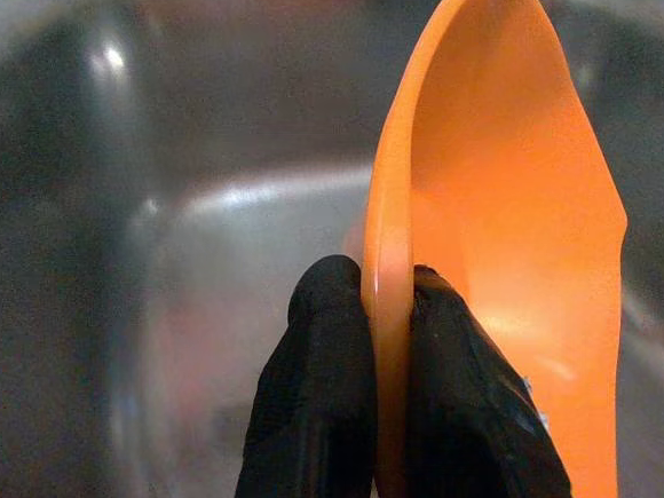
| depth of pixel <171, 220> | 11.6 inches |
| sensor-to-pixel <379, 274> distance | 2.9 inches |
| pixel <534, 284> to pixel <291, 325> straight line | 6.0 inches |
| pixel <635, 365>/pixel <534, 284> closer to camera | Pixel <534, 284> |
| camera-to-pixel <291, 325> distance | 2.8 inches |
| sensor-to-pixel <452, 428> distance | 2.3 inches |
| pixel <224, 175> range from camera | 12.3 inches |
